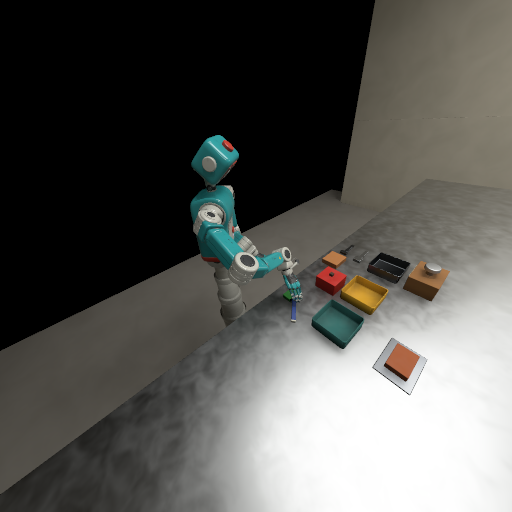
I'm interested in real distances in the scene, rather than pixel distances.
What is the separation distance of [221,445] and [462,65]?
356.8 centimetres

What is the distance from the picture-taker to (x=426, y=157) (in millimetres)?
2516

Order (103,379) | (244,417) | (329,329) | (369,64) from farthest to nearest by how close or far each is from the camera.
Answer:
(369,64) → (103,379) → (329,329) → (244,417)

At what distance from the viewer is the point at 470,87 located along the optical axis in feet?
6.665

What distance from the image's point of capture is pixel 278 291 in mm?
881

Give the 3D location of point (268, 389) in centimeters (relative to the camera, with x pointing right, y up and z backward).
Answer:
(3.6, -38.8, -57.8)

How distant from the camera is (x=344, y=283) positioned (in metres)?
0.863

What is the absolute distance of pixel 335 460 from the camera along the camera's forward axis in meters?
0.453

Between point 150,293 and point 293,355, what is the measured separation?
1.985 m

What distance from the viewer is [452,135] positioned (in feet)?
7.441

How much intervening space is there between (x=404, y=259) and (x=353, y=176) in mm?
2813

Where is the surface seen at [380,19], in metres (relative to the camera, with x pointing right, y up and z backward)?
(1.435, 2.726, -2.294)

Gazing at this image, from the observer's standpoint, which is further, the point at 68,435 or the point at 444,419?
the point at 68,435

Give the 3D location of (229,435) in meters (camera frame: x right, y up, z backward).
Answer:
(-0.067, -0.454, -0.504)

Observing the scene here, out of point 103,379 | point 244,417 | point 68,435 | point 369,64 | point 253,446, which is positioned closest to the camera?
point 253,446

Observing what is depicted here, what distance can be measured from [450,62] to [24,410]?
187.69 inches

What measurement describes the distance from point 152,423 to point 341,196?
388.8 cm

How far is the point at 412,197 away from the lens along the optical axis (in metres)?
1.547

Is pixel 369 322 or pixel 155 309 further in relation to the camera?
pixel 155 309

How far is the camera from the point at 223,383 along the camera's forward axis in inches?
23.67

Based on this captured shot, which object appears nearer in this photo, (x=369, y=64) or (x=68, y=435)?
(x=68, y=435)

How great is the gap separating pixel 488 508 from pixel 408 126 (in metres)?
3.352

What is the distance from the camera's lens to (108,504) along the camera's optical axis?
429 mm
